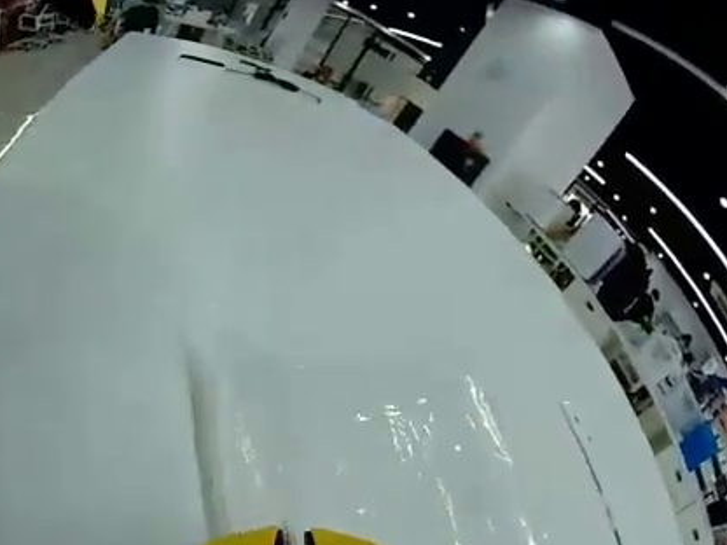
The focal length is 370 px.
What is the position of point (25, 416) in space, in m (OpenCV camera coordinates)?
(-0.131, 0.050, 0.091)

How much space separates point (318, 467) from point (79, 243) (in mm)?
189

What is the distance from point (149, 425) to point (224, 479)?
0.132 ft

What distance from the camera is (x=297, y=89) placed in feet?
3.296

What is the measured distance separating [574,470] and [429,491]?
25.2 centimetres

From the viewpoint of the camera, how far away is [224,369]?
0.171 m

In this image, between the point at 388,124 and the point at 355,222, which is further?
the point at 388,124

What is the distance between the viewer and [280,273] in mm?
261

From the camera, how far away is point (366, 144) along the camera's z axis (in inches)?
32.86

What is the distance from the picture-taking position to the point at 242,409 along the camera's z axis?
0.524 ft

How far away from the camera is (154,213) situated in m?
0.233

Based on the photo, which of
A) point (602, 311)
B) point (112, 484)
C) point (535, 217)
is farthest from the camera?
point (535, 217)

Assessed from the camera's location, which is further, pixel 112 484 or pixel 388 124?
pixel 388 124

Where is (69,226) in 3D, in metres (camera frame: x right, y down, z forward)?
(-0.179, -0.040, 0.178)

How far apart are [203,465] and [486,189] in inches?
101.06

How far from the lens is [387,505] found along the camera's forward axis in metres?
0.164

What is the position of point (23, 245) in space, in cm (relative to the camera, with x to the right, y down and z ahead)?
(-19.0, -2.9, 14.7)

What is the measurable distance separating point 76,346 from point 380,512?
171 millimetres

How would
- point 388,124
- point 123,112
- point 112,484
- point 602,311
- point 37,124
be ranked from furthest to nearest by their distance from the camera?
point 602,311 > point 388,124 > point 123,112 > point 37,124 > point 112,484

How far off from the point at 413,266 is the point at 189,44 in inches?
48.79

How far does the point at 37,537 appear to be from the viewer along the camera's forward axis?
0.063 m

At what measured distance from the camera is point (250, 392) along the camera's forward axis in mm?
171

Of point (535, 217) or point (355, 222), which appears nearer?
point (355, 222)
